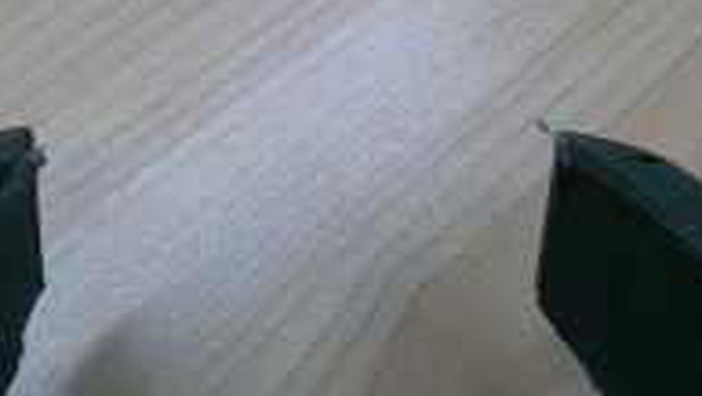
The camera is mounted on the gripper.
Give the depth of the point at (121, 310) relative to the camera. 116 mm
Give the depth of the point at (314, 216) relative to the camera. 127 mm
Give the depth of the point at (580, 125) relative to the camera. 140 mm
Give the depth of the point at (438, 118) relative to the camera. 138 mm
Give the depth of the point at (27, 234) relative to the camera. 89 mm
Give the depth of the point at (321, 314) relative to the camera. 119 mm
